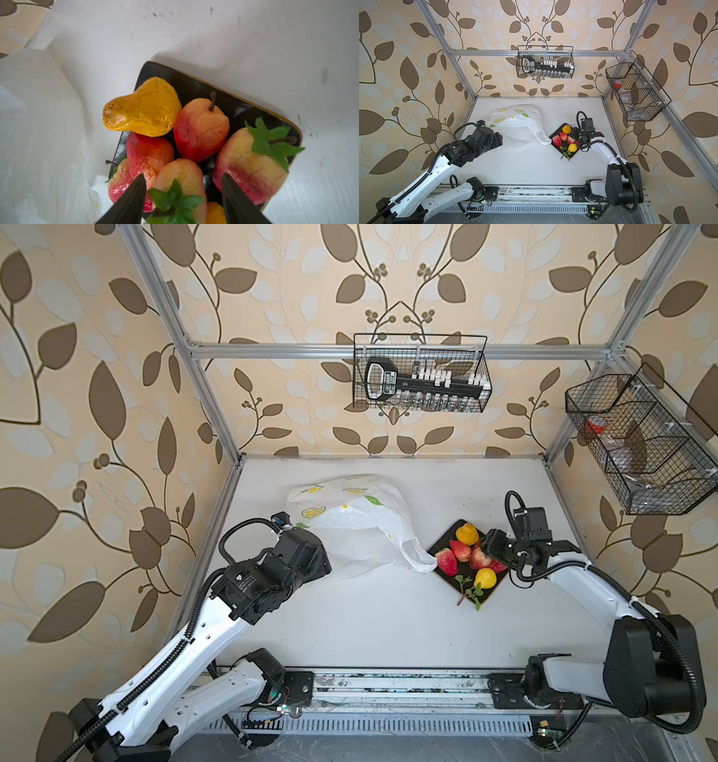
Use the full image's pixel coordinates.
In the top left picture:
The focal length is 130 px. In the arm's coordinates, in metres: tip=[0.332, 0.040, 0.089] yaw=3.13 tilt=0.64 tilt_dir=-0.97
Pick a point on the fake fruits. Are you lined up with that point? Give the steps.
Fake fruits: pixel (199, 127)
Spot straight below the gripper: (184, 177)
Error right in the image ≈ 0.008 m
Error up in the image ≈ 0.034 m
Image right, in the arm's axes = (cos(yaw), sin(yaw)) = (cos(3.13), sin(3.13)) = (-1.000, 0.012)
Image up, in the arm's axes = (-sin(yaw), cos(yaw)) = (-0.012, -1.000)
Move = error right × image right + error up × image up = 0.008 × (-1.000, 0.012) + 0.034 × (-0.012, -1.000) = (-0.008, -0.034) m
Goal = tip + move = (0.332, 0.040) + (-0.008, -0.034) = (0.324, 0.006) m
Distance to move = √((-0.008)² + (-0.034)²) = 0.035 m
Lined up (within 0.02 m)? 0.035 ≥ 0.02, so no
